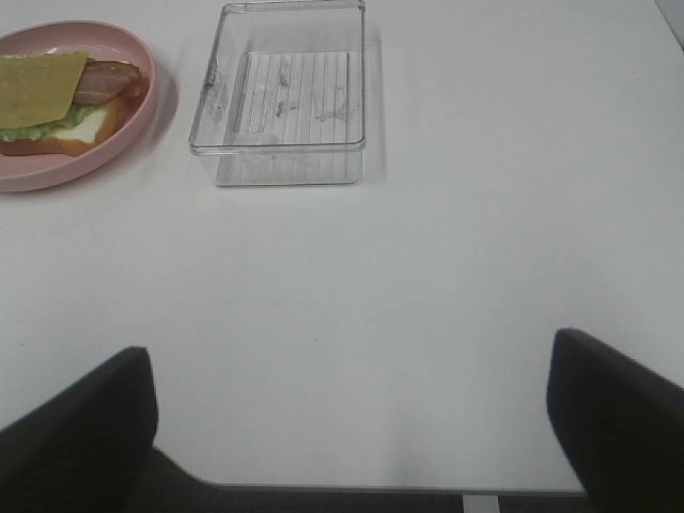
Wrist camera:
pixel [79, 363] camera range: 35.4 centimetres.
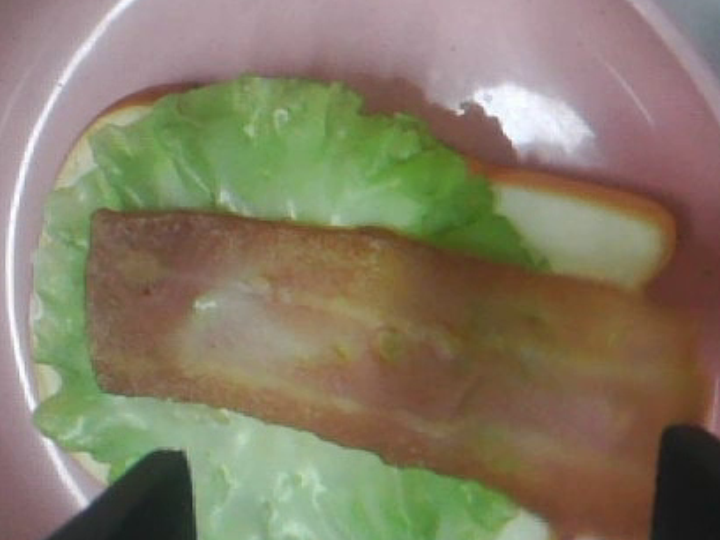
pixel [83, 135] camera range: 19.8 centimetres.
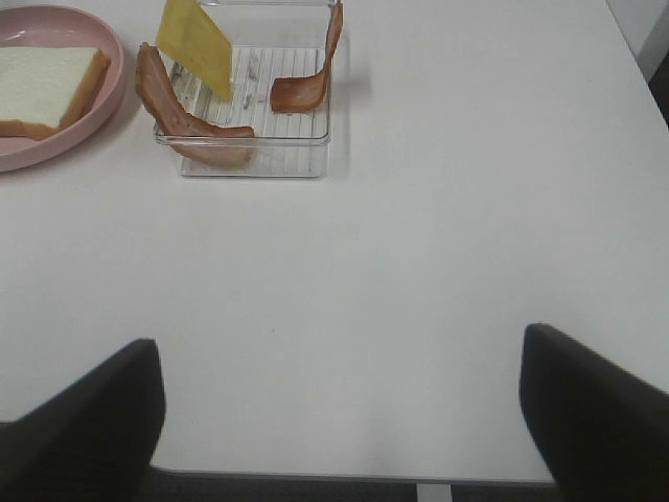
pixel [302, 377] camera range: 33.5 centimetres.
